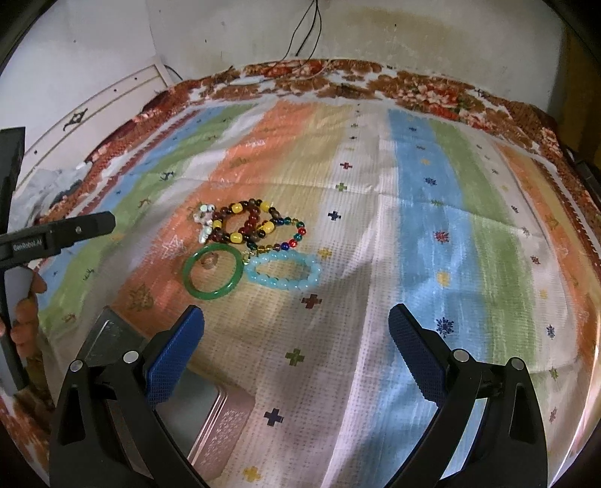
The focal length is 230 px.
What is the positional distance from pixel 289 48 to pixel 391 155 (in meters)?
0.83

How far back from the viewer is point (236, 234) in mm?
265

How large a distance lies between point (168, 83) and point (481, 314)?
153.3cm

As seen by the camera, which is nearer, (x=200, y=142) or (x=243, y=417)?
(x=243, y=417)

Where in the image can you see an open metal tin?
(195, 405)

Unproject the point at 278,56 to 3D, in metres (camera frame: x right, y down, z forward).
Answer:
(-0.098, -0.859, 0.779)

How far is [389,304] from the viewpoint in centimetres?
20.6

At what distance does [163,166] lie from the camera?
16.66 inches

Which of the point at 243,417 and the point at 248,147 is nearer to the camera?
the point at 243,417

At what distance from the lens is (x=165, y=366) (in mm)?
66

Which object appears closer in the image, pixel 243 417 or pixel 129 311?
pixel 243 417

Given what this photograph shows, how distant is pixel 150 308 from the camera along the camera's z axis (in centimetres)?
22.1

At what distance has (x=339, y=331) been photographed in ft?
0.63

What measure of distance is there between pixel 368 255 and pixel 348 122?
36.6 centimetres

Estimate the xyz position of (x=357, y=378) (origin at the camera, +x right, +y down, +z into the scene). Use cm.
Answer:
(4.7, 10.8, 16.3)

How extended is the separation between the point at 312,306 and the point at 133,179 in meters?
0.48

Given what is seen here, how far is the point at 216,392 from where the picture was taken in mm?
107

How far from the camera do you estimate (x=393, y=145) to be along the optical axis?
1.285 feet
